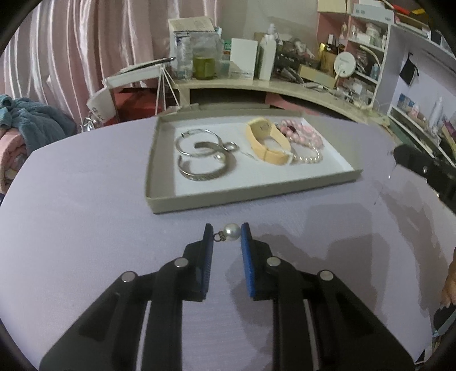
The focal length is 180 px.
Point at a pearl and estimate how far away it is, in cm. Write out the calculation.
Location: (231, 231)
Endpoints: (228, 223), (236, 239)
Apparent size = sqrt((236 - 228)^2 + (239 - 223)^2) = 18 px
Physical size ≈ 1.2 cm
Depth = focal length * physical size / apparent size = 180 * 1.2 / 18 = 12.0 cm
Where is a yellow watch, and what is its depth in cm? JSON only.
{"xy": [260, 128], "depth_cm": 25.7}
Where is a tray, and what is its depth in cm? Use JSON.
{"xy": [249, 179], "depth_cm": 21.4}
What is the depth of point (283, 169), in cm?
23.1
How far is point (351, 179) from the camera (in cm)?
21.7
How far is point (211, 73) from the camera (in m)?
0.577
